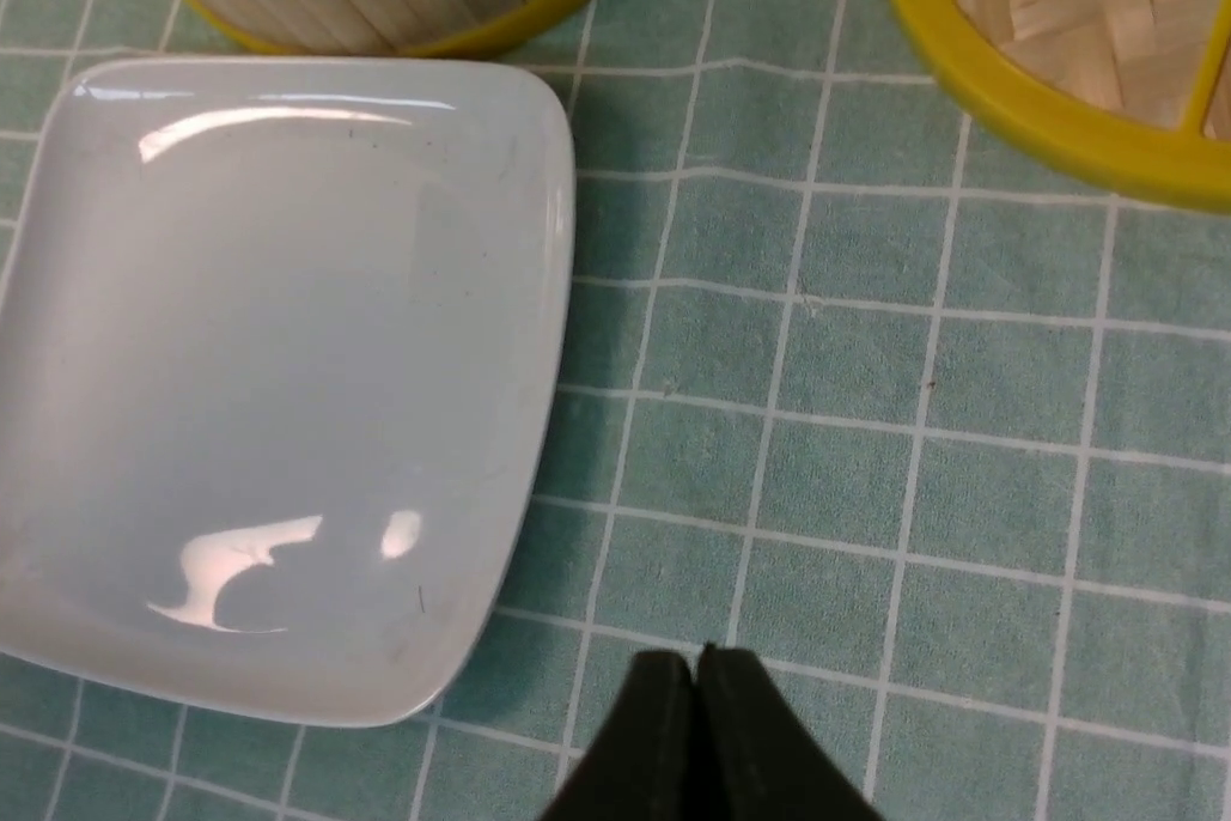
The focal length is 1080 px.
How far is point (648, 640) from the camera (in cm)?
35.0
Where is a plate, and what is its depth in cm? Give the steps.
Position in the image: (236, 488)
Edges: (181, 700), (341, 60)
Span in pixels = √((341 − 181)² + (700 − 60)²) = 660 px
Real span ≈ 23.7 cm
Depth = focal length × real span / span in pixels = 1080 × 23.7 / 660 = 38.8 cm
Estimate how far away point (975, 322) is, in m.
0.341
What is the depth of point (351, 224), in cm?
40.8
